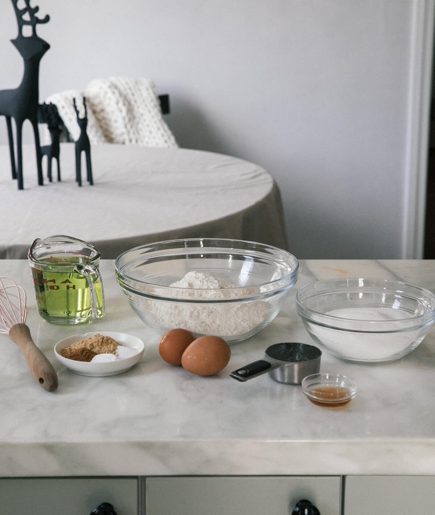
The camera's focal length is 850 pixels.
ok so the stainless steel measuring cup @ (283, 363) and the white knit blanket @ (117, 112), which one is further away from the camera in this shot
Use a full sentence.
Comparing how far the stainless steel measuring cup @ (283, 363) and the white knit blanket @ (117, 112) are from the camera, the farther is the white knit blanket.

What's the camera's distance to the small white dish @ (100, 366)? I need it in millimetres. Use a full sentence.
The distance from the camera to the small white dish @ (100, 366) is 951 mm.

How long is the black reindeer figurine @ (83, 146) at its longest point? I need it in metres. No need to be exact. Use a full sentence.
Lengthwise, the black reindeer figurine @ (83, 146) comes in at around 0.22 m.

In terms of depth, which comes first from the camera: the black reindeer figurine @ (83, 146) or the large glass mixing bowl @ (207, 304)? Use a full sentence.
Of the two, the black reindeer figurine @ (83, 146) and the large glass mixing bowl @ (207, 304), the one nearest the camera is the large glass mixing bowl.

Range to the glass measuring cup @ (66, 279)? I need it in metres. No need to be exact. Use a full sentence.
The distance between the lens and the glass measuring cup @ (66, 279) is 1.07 m.

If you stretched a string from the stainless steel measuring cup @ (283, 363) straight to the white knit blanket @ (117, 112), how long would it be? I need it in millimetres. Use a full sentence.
The distance of the stainless steel measuring cup @ (283, 363) from the white knit blanket @ (117, 112) is about 2485 mm.

